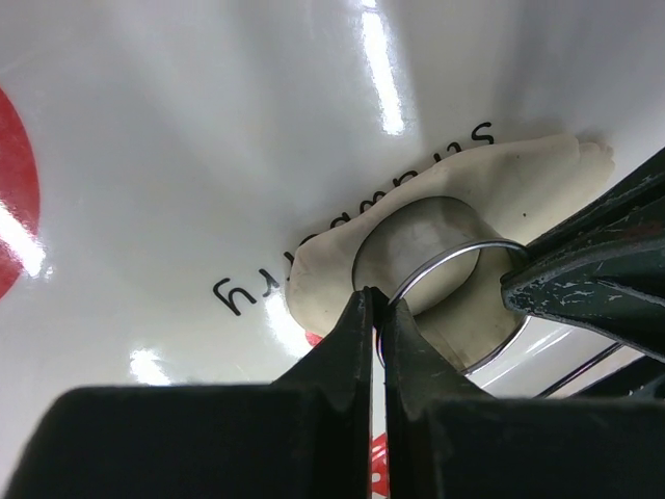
Q: How far is the spot at <525, 308> from where the picture was taken?
A: 5.7 inches
Q: How far is the spot at <358, 218> from where the picture was taken?
A: 5.9 inches
Q: How far is the spot at <79, 325> from where the picture was taken?
A: 5.6 inches
Q: How far is the spot at <360, 286> from where the picture was taken?
A: 6.2 inches
